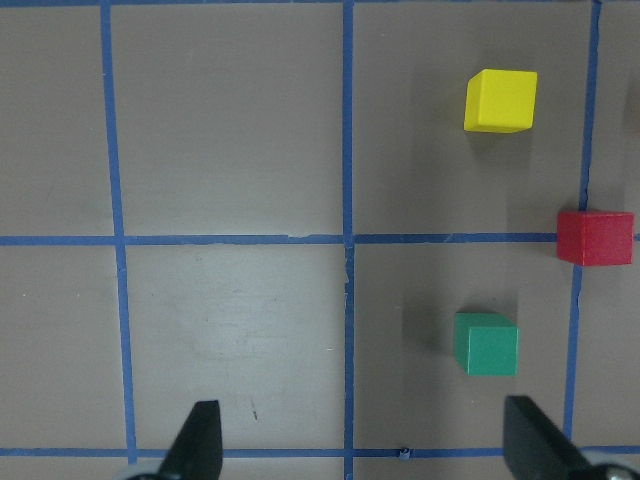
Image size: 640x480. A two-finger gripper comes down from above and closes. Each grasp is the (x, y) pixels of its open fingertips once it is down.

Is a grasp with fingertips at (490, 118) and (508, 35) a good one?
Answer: No

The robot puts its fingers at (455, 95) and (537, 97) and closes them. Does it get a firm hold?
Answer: Yes

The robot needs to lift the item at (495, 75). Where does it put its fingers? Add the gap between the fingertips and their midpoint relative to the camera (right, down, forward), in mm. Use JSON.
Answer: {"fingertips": [[461, 73], [527, 135]], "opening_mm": 87, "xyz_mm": [166, -132, 446]}

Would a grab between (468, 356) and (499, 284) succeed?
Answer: No

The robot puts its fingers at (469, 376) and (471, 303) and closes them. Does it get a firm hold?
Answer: Yes

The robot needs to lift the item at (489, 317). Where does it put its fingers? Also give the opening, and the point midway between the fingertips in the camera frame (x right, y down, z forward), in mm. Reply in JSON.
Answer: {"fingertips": [[441, 339], [523, 325]], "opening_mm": 85, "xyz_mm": [163, 93, 473]}

